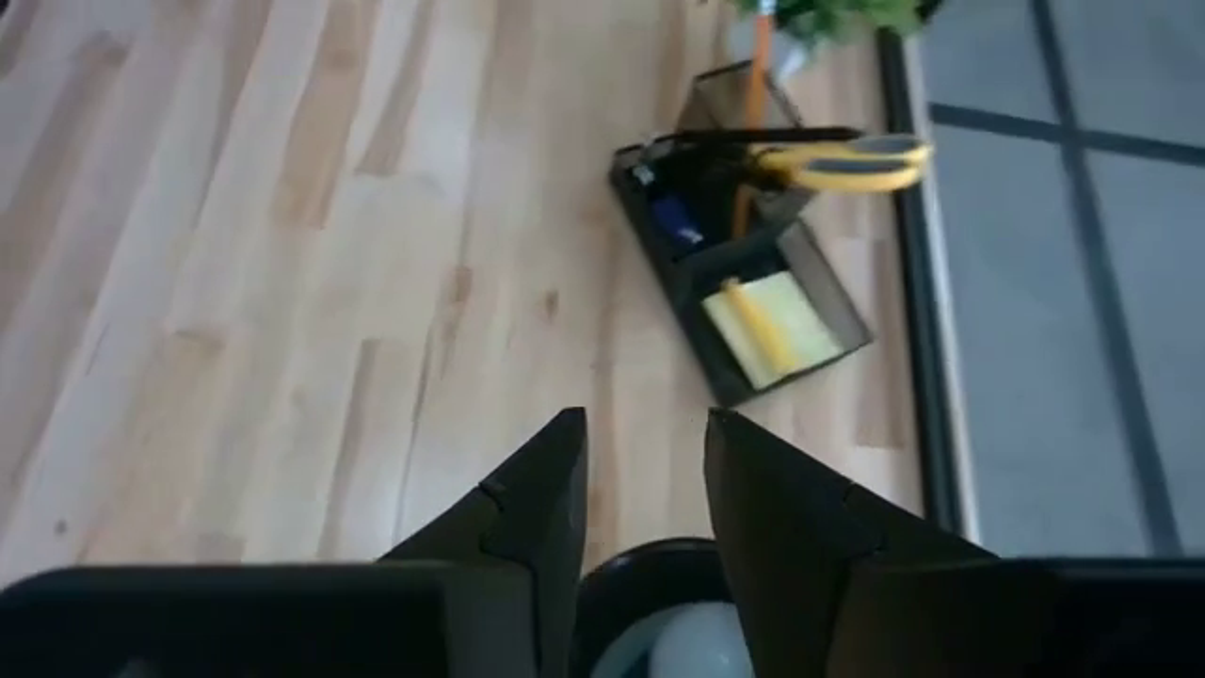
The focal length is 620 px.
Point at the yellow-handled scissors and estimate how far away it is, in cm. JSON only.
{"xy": [872, 162], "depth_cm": 34.5}
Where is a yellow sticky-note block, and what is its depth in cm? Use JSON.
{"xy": [776, 292], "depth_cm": 45.5}
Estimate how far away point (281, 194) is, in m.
0.452
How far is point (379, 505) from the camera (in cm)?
39.0
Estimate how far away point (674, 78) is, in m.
0.534
